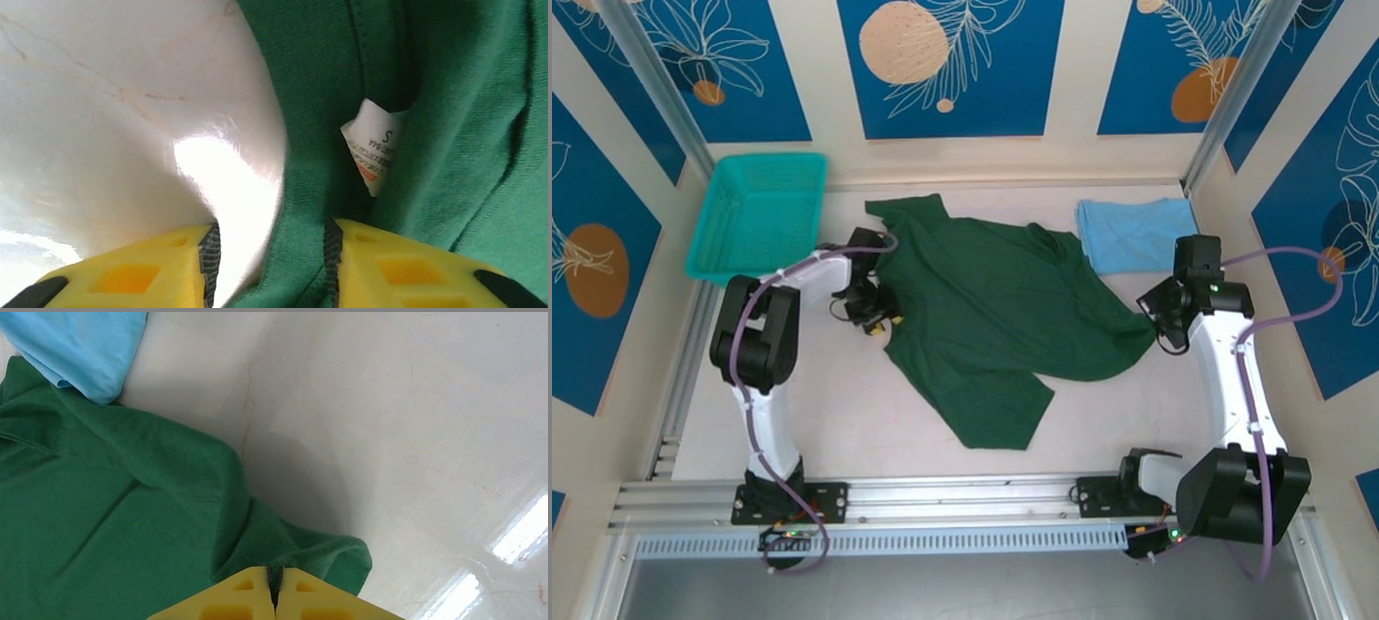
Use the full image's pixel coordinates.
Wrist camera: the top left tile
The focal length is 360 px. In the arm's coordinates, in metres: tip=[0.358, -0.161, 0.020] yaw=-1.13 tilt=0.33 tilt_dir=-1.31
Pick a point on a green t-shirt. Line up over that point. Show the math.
Green t-shirt: pixel (427, 24)
Going straight down, the gripper lands at: (268, 232)
Error right in the picture ~ 0.033 m
Error up in the picture ~ 0.055 m
Picture right, in the arm's axes = (cos(yaw), sin(yaw)) = (cos(-1.13), sin(-1.13)) = (0.427, -0.904)
Picture up, in the arm's axes = (-sin(yaw), cos(yaw)) = (0.904, 0.427)
Move = error right * picture right + error up * picture up = 0.033 * (0.427, -0.904) + 0.055 * (0.904, 0.427) = (0.064, -0.006) m
Goal = tip + move = (0.358, -0.161) + (0.064, -0.006) = (0.422, -0.167) m
Distance to move = sqrt(0.064**2 + (-0.006)**2) = 0.064 m
Already lined up (within 0.02 m)? 0.064 >= 0.02, so no
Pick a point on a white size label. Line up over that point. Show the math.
White size label: pixel (378, 146)
Going straight down, the gripper lands at: (268, 232)
Error right in the picture ~ 0.023 m
Error up in the picture ~ 0.029 m
Picture right, in the arm's axes = (cos(yaw), sin(yaw)) = (cos(-1.13), sin(-1.13)) = (0.427, -0.904)
Picture up, in the arm's axes = (-sin(yaw), cos(yaw)) = (0.904, 0.427)
Move = error right * picture right + error up * picture up = 0.023 * (0.427, -0.904) + 0.029 * (0.904, 0.427) = (0.036, -0.008) m
Goal = tip + move = (0.358, -0.161) + (0.036, -0.008) = (0.394, -0.169) m
Distance to move = sqrt(0.036**2 + (-0.008)**2) = 0.037 m
Already lined up (within 0.02 m)? 0.037 >= 0.02, so no
